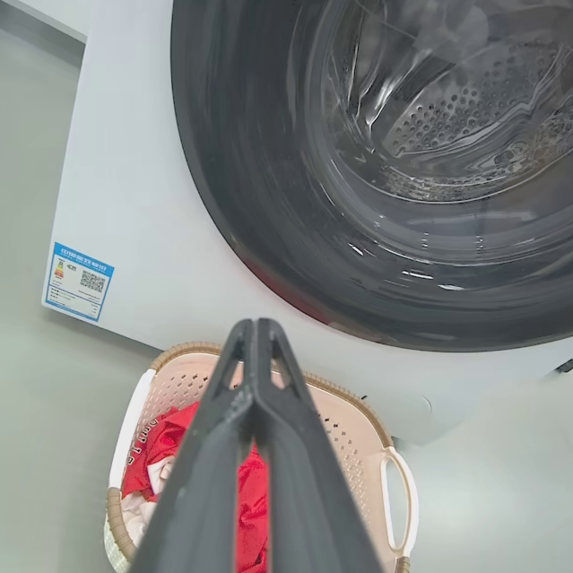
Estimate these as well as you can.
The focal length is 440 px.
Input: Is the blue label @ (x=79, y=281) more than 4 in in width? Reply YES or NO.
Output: NO
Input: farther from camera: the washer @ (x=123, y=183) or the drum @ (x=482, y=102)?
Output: washer
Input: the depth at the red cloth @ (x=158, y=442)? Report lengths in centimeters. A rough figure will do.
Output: 48
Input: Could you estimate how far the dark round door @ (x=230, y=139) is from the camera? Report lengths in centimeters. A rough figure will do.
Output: 35
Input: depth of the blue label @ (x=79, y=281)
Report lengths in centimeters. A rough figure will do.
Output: 52
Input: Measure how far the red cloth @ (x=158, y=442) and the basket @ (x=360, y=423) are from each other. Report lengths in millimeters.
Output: 240
